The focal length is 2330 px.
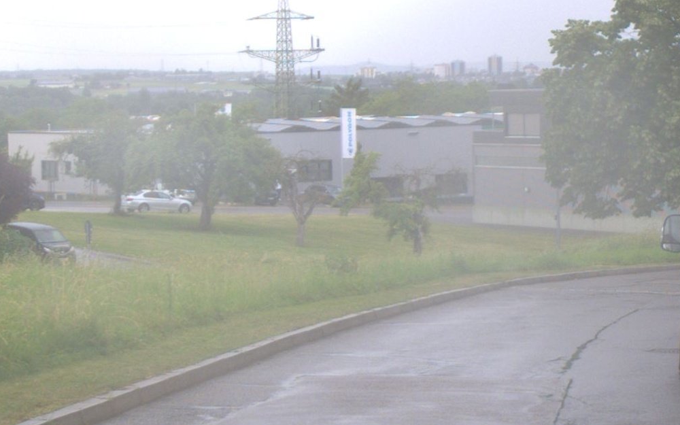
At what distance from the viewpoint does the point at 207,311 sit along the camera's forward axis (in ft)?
90.2

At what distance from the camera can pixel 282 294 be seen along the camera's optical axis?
1246 inches

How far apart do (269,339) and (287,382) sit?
393 cm

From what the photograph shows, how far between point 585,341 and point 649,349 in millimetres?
1353

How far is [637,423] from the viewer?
1760 centimetres

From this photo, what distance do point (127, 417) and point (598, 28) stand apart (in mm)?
49549

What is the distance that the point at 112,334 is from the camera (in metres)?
22.5

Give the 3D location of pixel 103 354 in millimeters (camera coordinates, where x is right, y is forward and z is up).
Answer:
(-2209, 21689, -1315)

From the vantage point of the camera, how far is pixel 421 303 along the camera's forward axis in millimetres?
34532

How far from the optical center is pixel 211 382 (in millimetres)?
20791

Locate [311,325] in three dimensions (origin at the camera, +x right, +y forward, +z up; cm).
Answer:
(-34, 2803, -135)

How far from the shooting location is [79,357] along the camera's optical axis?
20.9 metres

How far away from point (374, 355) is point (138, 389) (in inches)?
284

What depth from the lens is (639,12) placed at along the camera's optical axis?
64.7 metres

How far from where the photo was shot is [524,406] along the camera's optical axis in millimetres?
18895

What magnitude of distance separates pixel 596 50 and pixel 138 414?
4923 cm

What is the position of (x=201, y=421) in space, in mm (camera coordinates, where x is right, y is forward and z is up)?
(-1043, 17525, -1568)
